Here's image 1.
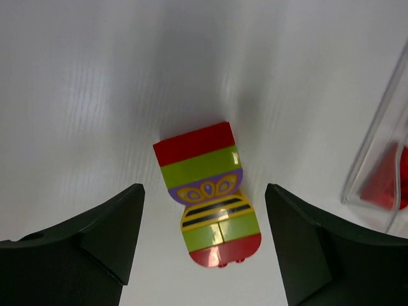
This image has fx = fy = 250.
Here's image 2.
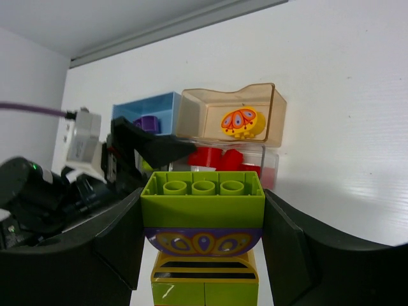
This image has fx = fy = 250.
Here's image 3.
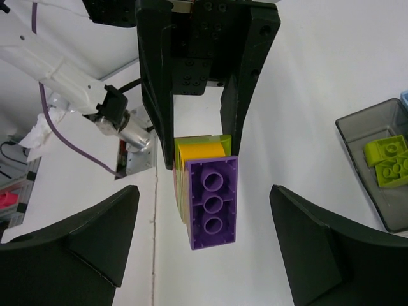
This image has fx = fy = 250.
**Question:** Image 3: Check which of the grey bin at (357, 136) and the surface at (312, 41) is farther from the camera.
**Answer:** the surface at (312, 41)

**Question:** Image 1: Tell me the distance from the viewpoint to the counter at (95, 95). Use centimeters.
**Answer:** The camera is 22 cm from the counter at (95, 95).

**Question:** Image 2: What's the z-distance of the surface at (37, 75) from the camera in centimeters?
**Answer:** Around 83 cm.

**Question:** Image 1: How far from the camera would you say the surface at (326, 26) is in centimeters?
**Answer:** Its depth is about 21 cm.

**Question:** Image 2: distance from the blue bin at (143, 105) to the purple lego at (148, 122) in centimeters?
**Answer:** ~4 cm

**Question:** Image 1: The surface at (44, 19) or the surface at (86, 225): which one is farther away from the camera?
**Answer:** My answer is the surface at (44, 19).

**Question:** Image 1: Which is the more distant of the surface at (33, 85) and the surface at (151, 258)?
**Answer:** The surface at (151, 258) is farther.

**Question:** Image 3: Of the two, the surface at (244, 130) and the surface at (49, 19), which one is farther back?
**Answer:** The surface at (49, 19), it's more distant.

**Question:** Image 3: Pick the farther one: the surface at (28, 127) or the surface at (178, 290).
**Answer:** the surface at (28, 127)

